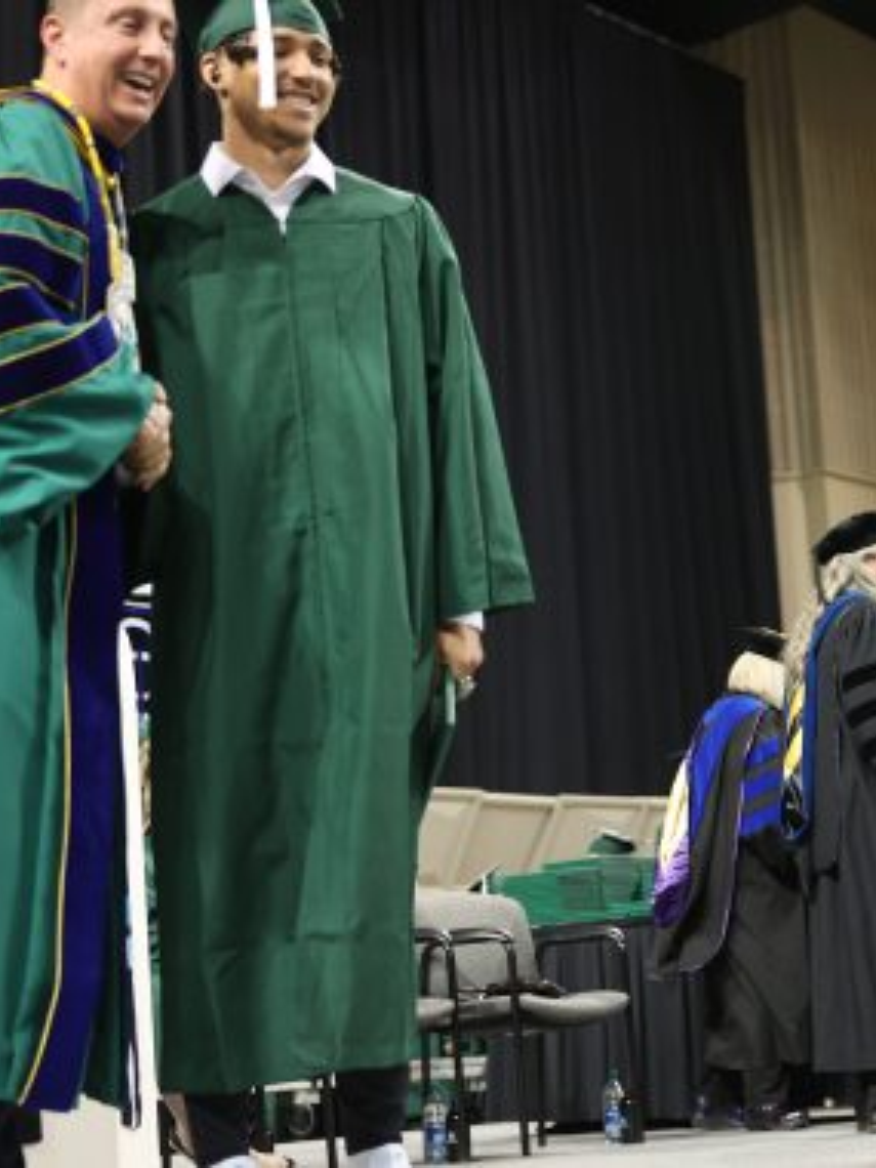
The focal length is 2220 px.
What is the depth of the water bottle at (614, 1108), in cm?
764.8
